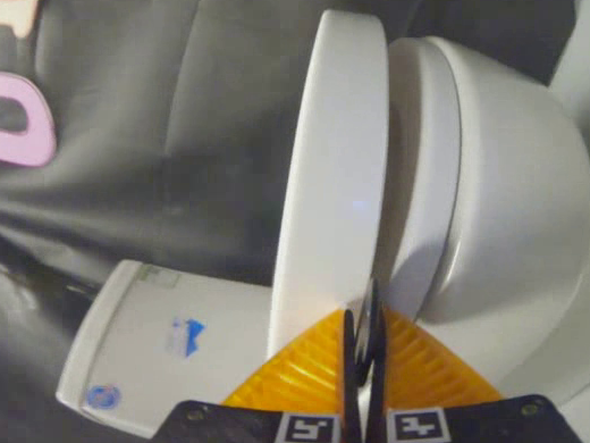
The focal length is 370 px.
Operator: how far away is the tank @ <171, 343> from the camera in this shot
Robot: 45.3 centimeters
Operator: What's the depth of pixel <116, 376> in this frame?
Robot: 38.8 centimeters
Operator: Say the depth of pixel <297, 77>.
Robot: 60.4 centimeters
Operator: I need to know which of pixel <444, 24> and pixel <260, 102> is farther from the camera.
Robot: pixel <260, 102>
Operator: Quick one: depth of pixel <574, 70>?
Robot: 48.7 centimeters
